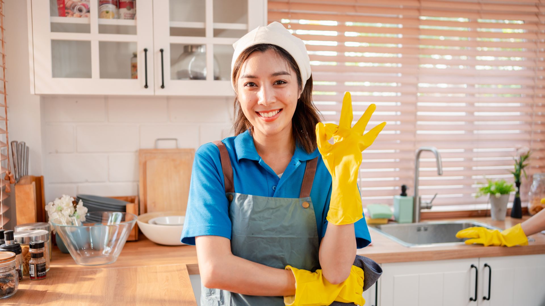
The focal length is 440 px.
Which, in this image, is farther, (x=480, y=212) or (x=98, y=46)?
(x=480, y=212)

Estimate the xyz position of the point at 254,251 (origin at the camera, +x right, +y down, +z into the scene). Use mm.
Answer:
(-52, 278, 1229)

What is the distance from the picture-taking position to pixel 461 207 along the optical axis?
272cm

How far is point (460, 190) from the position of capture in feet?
8.78

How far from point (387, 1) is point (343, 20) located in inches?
11.5

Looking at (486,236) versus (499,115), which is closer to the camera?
(486,236)

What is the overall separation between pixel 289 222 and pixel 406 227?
1.39 m

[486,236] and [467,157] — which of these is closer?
[486,236]

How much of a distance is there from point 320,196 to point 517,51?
6.88ft

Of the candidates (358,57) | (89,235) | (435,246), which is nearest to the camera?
(89,235)

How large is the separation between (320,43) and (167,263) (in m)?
1.44

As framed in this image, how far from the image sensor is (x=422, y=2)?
8.31 ft

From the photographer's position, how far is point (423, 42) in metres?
2.56

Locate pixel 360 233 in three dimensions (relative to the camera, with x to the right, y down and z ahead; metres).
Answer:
(0.25, 0.23, 1.23)

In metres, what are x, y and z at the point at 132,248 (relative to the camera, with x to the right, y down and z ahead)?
(-0.63, 0.43, 1.95)

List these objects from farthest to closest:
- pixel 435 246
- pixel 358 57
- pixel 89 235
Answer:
pixel 358 57 → pixel 435 246 → pixel 89 235

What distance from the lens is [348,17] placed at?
2.46 metres

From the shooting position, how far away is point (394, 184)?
8.48ft

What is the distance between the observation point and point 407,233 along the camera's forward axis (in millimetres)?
2428

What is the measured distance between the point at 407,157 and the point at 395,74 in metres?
0.50

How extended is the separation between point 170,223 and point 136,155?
0.42m

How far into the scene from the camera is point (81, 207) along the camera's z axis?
1828mm

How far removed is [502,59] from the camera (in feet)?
8.78
